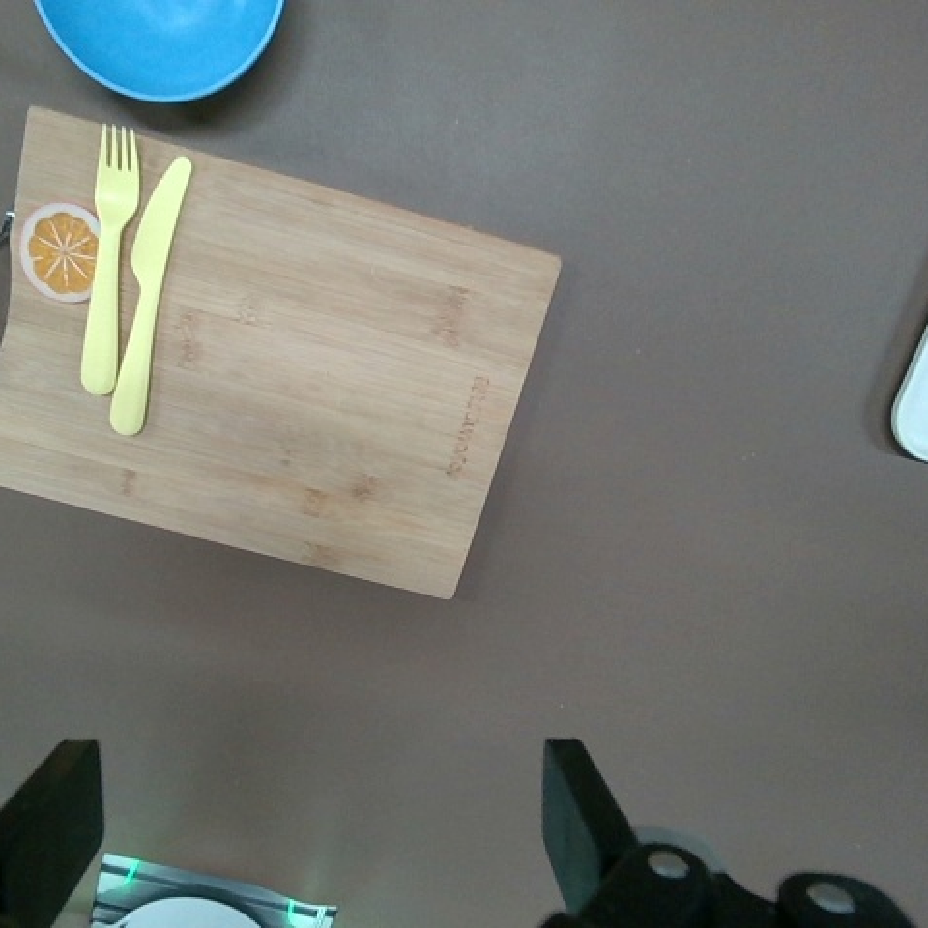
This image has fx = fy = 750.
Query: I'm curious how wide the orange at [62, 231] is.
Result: Probably around 4.5 centimeters.
